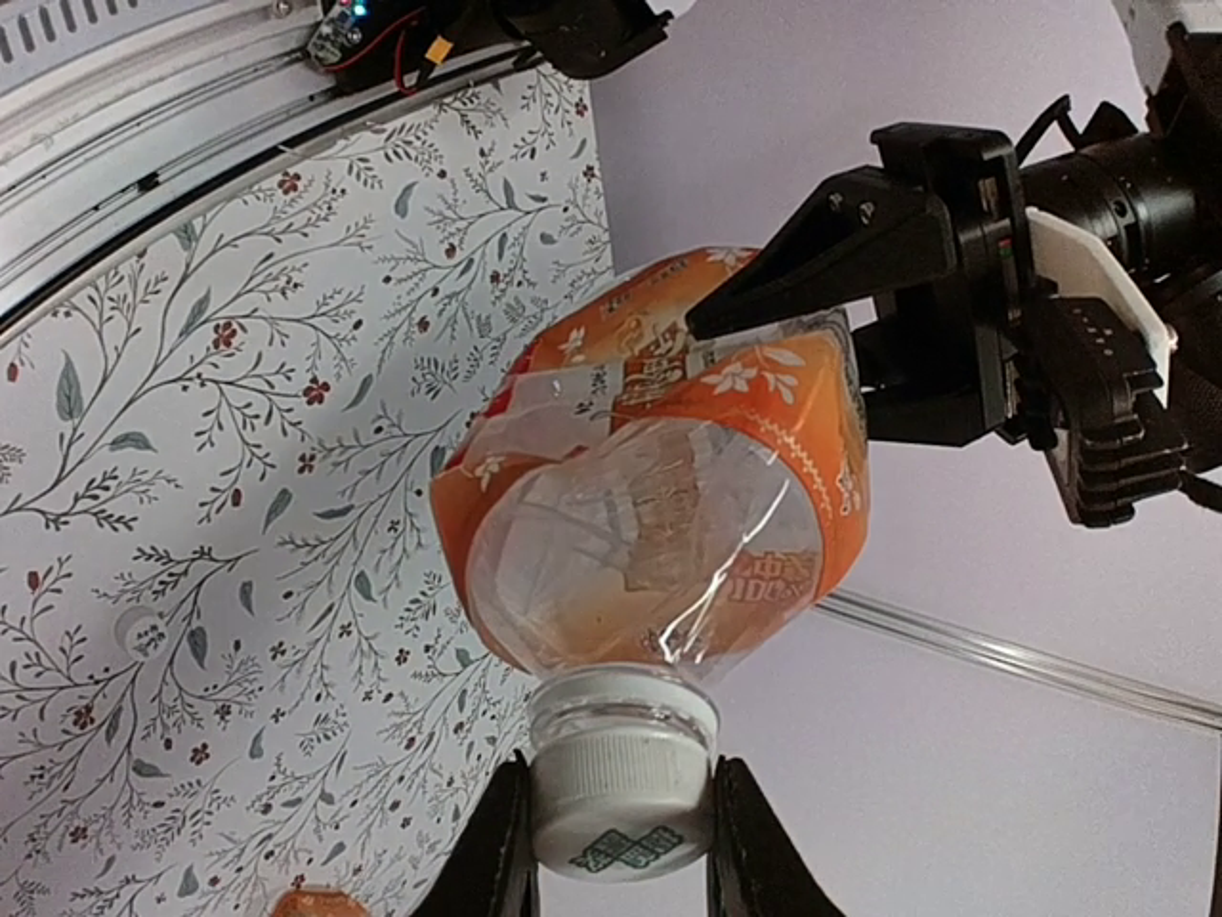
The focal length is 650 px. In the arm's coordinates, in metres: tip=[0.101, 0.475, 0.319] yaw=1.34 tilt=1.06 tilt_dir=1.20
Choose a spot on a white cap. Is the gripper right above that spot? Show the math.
White cap: pixel (621, 807)
Where the gripper would land: (45, 410)
Gap right in the picture: about -0.010 m, after correcting for the viewing angle (in raw pixels, the point is right of the landing spot)
Gap up in the picture: about 0.014 m, after correcting for the viewing angle (in raw pixels, the point is below the landing spot)
Picture right, in the arm's axes = (cos(yaw), sin(yaw)) = (cos(1.34), sin(1.34)) = (0.229, 0.973)
Picture up, in the arm's axes = (-sin(yaw), cos(yaw)) = (-0.973, 0.229)
Move = gap right * picture right + gap up * picture up = -0.010 * (0.229, 0.973) + 0.014 * (-0.973, 0.229) = (-0.016, -0.007) m
Target = tip + move = (0.101, 0.475) + (-0.016, -0.007) = (0.085, 0.468) m
Distance to move = sqrt((-0.016)^2 + (-0.007)^2) = 0.017 m
Lined up (within 0.02 m)? 0.017 < 0.02, so yes
